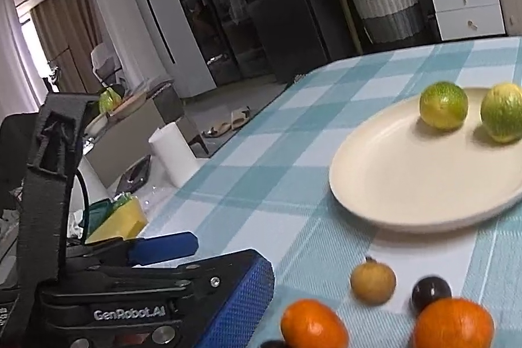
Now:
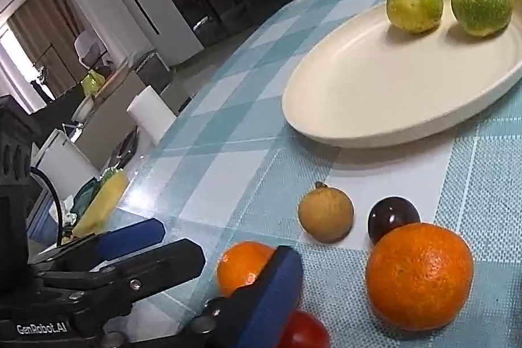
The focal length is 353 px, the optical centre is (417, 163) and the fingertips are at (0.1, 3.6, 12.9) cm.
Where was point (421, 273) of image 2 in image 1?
[461, 332]
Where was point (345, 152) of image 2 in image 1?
[384, 231]
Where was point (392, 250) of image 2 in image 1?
[438, 315]
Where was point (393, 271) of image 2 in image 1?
[439, 330]
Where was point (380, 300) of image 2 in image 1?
out of view
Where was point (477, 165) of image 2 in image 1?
[495, 254]
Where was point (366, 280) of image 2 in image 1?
[412, 337]
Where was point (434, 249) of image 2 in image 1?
[470, 316]
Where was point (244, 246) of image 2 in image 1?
[307, 302]
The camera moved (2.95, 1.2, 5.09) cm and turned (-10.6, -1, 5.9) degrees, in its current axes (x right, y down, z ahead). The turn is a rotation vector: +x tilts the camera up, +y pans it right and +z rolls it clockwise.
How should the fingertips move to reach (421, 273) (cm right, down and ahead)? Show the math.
Same point in image 1: (461, 332)
Lens distortion: too large to triangulate
Depth ≈ 12.0 cm
Right of the camera ≈ 0.1 cm
Down from the camera ≈ 3.9 cm
From the fingertips = (right, down, depth) − fingertips = (0.1, 3.9, 12.0) − (0.1, 3.6, 12.9) = (0.0, 0.3, -0.9) cm
Is that point where the fingertips would close? yes
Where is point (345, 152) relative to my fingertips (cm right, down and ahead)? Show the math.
Same point in image 1: (384, 231)
Lens distortion: small
Without the rotation = (384, 231) rotated by (10.6, 1, -5.9) degrees = (394, 168)
Parallax in x = 394 − 345 = 49 px
Pixels from centre = 394 − 417 = -23 px
Depth = (focal length × move right − pixels from centre × move ahead) / parallax = (353 × 2.95 − (-23) × 5.09) / 49 = (1041.35 − (-117.07)) / 49 = 1158.42 / 49 = 23.6 cm
Right of the camera = (x − centre x) × depth / focal length = (345 − 417) × 23.6 / 353 = -4.8 cm
Down from the camera = (y − centre y) × depth / focal length = (152 − 163) × 23.6 / 353 = -0.7 cm
From the fingertips = (right, down, depth) − fingertips = (-4.8, -0.7, 23.6) − (0.1, 3.6, 12.9) = (-4.9, -4.3, 10.7) cm
Is that point where the fingertips would close? no
